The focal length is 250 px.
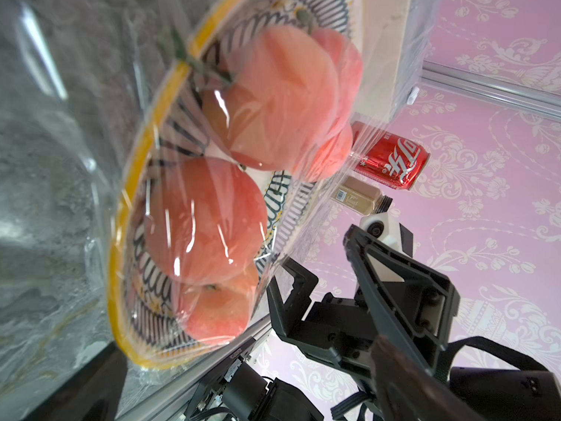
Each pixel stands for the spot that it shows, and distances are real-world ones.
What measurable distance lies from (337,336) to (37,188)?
0.208 m

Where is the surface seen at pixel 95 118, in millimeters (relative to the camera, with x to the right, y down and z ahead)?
(-60, -28, 74)

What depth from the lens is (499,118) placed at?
0.688 m

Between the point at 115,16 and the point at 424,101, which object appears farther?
the point at 424,101

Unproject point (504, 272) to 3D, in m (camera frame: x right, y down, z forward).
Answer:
(0.500, 0.132, 0.636)

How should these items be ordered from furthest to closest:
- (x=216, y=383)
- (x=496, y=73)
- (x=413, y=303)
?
(x=496, y=73), (x=216, y=383), (x=413, y=303)

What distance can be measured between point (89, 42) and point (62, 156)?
0.106 feet

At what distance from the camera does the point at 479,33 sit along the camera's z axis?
23.31 inches

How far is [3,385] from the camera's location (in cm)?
8.3

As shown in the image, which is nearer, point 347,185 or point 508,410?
point 508,410

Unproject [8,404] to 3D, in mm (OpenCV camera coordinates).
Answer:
(-110, 73, 88)

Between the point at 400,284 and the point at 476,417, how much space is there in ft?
0.391

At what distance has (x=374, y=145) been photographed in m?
0.368

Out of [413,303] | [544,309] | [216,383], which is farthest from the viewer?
[544,309]

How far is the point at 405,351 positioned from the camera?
0.151 m

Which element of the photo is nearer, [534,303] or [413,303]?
[413,303]

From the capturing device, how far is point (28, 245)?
0.233 feet

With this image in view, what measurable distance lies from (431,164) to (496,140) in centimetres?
14.6

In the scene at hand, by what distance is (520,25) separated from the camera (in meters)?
0.543

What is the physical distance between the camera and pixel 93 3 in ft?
0.201

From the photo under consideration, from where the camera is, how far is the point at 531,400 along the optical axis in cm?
18.2

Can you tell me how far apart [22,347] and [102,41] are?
0.107m
